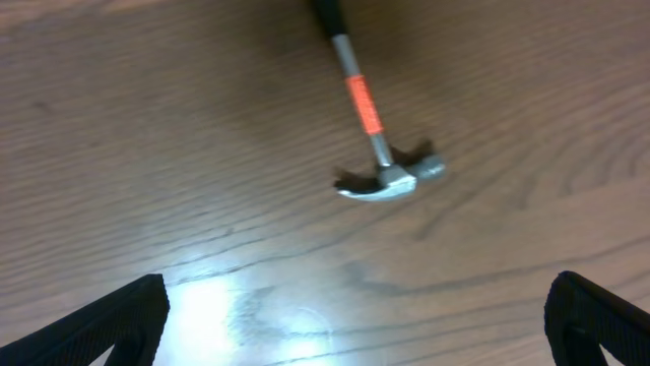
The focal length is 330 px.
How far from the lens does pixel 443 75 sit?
0.685 ft

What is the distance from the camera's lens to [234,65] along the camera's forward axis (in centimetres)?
19.3

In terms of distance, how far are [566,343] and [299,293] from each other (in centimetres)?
16.6

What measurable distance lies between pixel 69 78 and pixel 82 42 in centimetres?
2.2

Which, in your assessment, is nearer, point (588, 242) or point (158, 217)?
point (158, 217)

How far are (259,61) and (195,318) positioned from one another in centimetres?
16.5

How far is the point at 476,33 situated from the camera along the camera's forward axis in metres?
0.208

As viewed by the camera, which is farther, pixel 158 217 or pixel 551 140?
pixel 551 140

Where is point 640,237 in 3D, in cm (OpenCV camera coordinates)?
(23.6, 4.1, 24.3)

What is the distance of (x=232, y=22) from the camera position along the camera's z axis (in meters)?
0.190

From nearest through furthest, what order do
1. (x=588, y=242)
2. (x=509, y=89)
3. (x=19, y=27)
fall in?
(x=19, y=27)
(x=509, y=89)
(x=588, y=242)

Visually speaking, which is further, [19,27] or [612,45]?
[612,45]

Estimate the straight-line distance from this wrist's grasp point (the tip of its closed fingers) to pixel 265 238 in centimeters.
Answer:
11.9

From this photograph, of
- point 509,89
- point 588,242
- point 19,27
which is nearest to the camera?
point 19,27

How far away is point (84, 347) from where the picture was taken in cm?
6.6

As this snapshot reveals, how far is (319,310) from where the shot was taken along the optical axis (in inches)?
8.60

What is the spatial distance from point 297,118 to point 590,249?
232 millimetres

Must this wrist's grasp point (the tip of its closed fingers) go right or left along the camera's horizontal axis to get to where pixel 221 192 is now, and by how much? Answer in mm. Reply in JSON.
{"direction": "left", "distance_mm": 61}

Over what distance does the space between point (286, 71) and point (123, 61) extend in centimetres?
9.2

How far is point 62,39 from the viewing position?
180mm

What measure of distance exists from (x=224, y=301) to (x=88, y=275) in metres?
0.082

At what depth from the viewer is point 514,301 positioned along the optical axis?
0.236 meters

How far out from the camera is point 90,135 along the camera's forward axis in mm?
188

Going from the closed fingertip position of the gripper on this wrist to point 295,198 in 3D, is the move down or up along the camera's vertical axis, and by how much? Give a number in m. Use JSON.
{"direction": "up", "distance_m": 0.024}

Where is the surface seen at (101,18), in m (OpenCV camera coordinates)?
(-0.123, -0.090, 0.181)

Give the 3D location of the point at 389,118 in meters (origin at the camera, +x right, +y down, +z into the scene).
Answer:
(0.043, -0.040, 0.208)

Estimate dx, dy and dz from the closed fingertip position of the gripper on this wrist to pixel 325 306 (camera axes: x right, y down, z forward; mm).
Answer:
(2, 48, 124)
